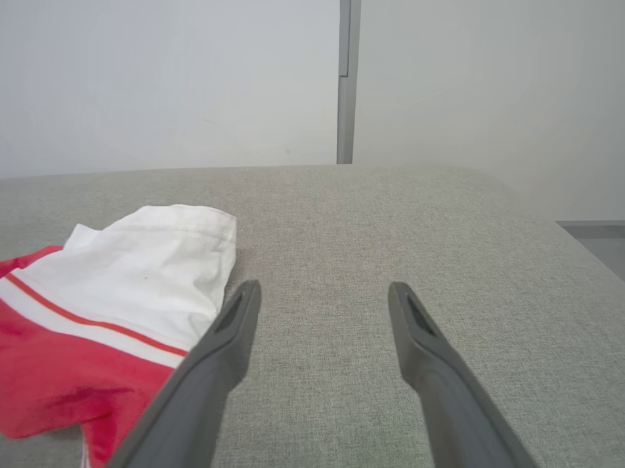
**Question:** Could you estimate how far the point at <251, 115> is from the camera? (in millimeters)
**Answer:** 613

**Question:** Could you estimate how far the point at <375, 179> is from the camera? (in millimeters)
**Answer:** 408

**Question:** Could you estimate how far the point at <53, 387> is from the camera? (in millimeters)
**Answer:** 140

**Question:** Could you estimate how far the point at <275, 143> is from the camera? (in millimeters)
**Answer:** 647

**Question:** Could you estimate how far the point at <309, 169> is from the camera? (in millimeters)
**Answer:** 432

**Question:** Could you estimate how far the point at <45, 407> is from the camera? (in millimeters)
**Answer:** 137

